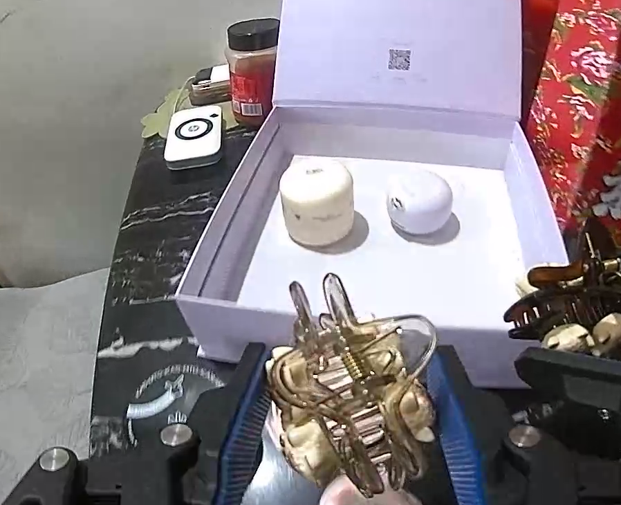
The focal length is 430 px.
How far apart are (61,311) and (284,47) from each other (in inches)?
23.05

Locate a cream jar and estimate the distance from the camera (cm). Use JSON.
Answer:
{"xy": [315, 204], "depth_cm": 28.9}

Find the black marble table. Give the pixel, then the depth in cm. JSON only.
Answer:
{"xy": [158, 226], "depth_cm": 35.6}

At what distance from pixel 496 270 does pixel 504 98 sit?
15.7 cm

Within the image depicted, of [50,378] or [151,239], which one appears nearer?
[151,239]

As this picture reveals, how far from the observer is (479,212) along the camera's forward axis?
0.331 meters

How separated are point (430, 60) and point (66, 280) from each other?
71.3 cm

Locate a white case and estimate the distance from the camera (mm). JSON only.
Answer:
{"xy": [419, 204], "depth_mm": 293}

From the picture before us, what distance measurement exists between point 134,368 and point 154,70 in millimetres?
429

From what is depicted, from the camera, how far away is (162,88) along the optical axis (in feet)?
1.780

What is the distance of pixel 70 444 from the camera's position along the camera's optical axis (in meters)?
0.487

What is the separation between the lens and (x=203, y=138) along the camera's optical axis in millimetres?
414

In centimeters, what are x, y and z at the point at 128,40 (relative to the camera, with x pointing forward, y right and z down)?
(48.3, -25.2, -28.0)

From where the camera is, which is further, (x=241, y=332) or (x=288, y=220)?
(x=288, y=220)

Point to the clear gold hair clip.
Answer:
(355, 406)

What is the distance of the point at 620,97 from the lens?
0.179m

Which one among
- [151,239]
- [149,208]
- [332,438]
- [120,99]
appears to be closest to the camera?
[332,438]

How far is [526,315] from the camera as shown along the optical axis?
0.133 m

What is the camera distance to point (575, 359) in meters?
0.110

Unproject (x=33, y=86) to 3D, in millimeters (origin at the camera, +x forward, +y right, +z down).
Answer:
(491, -412, -234)

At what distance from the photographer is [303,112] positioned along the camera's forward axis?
1.206 feet
